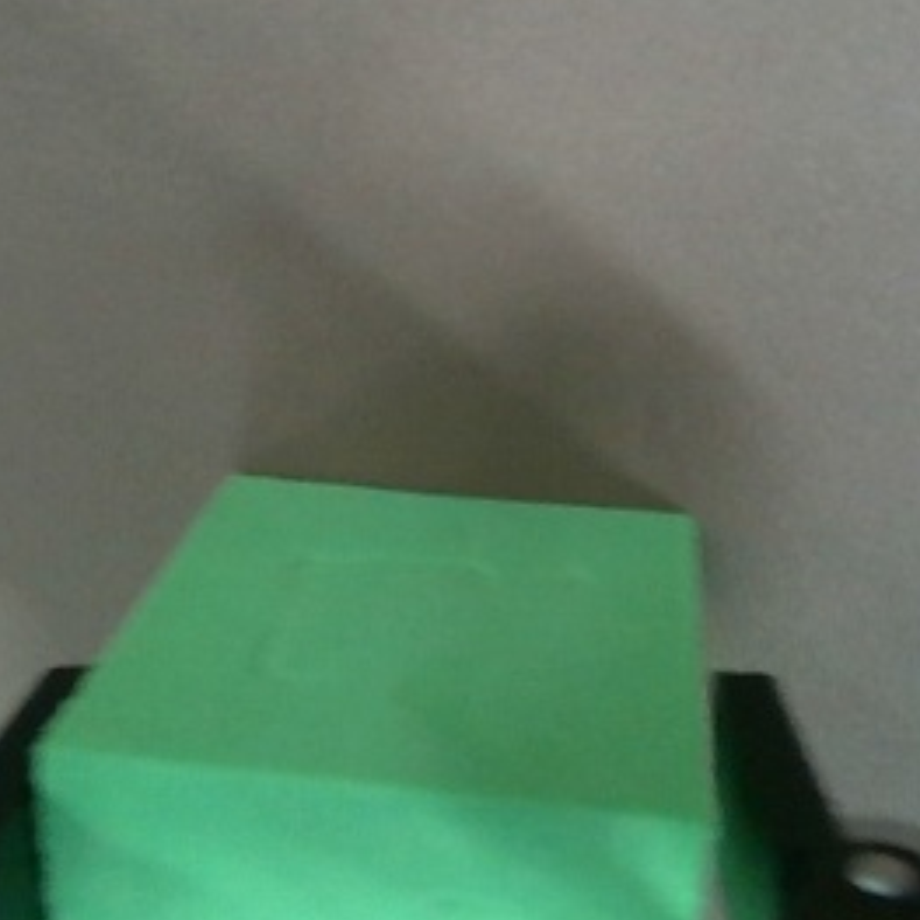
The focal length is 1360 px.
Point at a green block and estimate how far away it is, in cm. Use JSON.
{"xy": [379, 809], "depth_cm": 11.6}
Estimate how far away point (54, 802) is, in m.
0.120
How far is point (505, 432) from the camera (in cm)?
17.3
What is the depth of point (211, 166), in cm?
16.8
